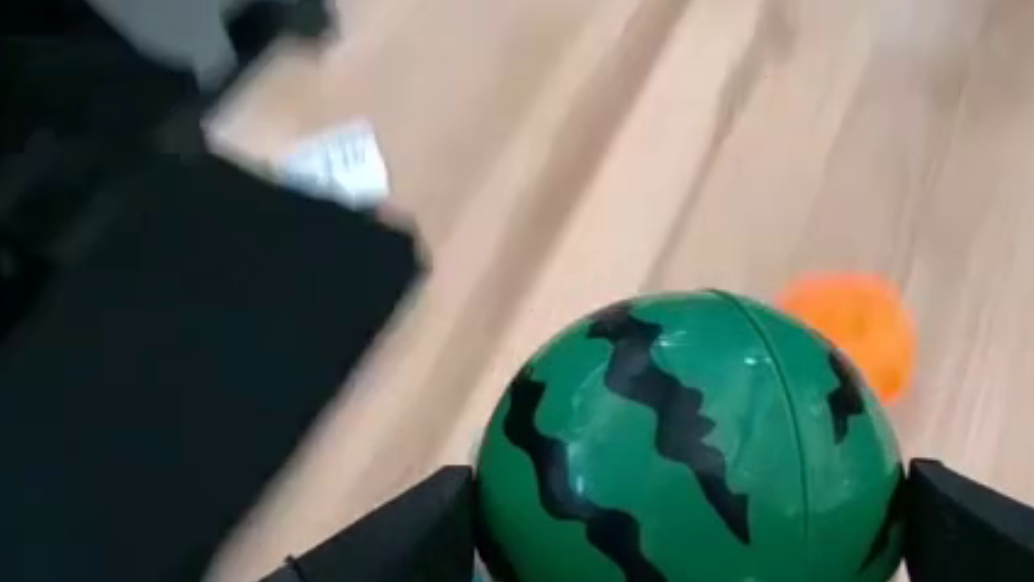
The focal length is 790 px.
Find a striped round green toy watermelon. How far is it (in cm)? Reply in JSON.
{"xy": [692, 454], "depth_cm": 8.8}
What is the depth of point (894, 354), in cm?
26.7
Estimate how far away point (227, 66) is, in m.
0.397
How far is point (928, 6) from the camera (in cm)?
39.9
